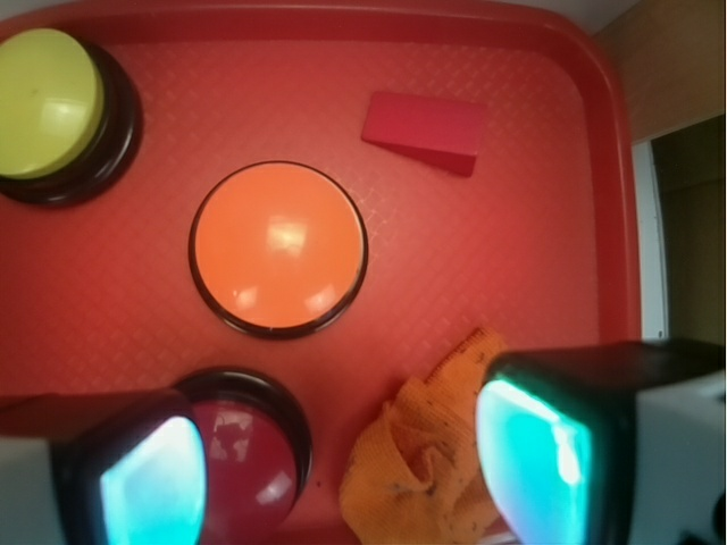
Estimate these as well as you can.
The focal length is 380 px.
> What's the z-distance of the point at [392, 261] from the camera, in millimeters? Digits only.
198
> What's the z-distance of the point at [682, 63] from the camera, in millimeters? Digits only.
166
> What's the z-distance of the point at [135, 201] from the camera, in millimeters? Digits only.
182
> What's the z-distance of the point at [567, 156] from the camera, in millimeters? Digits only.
215
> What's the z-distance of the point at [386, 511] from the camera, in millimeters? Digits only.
163
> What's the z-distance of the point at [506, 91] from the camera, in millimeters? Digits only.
209
